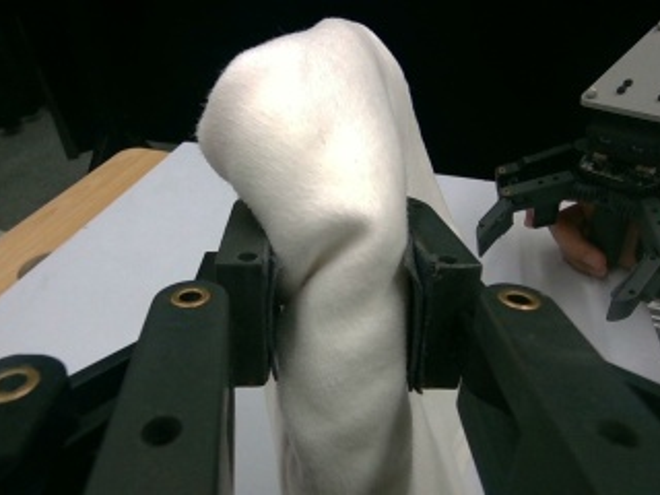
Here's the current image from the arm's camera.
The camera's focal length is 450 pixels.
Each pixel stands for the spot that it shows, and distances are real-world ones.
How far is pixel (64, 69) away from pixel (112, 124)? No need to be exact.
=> Close to 0.31 meters.
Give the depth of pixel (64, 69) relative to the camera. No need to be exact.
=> It's roughly 1.33 meters from the lens.
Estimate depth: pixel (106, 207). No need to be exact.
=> Around 0.46 meters.
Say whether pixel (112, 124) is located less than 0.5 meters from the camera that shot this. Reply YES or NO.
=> NO
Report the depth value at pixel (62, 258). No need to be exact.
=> I'd estimate 0.40 meters.
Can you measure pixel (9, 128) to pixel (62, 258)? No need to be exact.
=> Around 2.35 meters.
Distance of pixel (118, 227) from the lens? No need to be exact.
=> Estimated at 0.44 meters.
